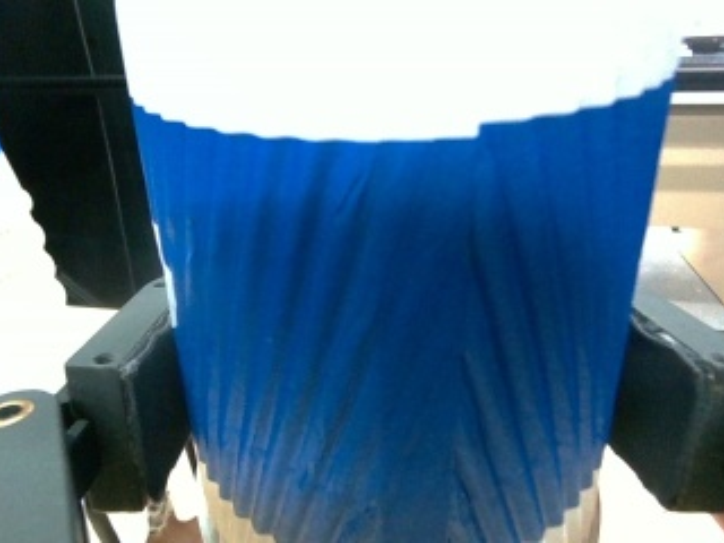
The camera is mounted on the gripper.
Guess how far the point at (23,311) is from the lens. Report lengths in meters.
0.191 m
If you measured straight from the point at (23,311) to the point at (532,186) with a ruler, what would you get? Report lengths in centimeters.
21.1 cm
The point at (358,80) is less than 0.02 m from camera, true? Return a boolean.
false
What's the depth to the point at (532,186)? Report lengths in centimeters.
4.6 cm
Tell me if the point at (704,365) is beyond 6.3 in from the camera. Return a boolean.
false
